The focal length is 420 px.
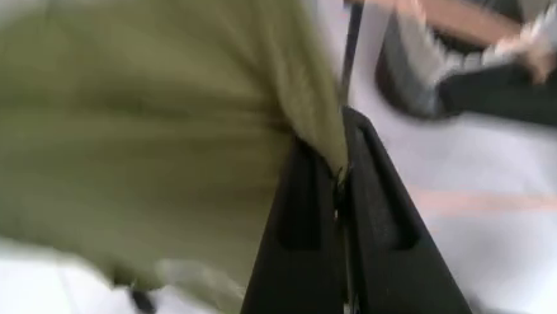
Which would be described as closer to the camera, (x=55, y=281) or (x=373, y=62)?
(x=55, y=281)

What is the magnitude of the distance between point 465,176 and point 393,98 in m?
0.293

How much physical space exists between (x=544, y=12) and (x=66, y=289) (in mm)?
1281

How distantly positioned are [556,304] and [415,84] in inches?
24.83

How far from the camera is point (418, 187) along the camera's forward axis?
3.714 feet

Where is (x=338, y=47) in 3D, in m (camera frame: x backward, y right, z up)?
(-1.322, 0.195, 0.354)

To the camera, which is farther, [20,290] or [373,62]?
[373,62]

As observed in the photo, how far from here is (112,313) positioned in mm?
1042

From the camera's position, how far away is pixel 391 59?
3.496ft

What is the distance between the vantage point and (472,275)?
103.1cm

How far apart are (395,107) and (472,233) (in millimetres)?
399

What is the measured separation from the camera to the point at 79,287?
1.072 m

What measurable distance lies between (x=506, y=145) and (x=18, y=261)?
1.369 meters

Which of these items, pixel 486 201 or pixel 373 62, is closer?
pixel 486 201

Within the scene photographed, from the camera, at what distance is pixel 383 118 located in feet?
4.025

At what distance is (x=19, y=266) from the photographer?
110.0 centimetres

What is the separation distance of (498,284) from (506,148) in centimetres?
38.8

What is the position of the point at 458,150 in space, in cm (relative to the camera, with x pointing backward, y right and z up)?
(-117.1, 52.0, 1.8)

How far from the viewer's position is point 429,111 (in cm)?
108.2

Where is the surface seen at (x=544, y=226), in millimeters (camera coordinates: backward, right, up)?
(-1064, 700, -184)

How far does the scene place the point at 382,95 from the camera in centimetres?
122.6
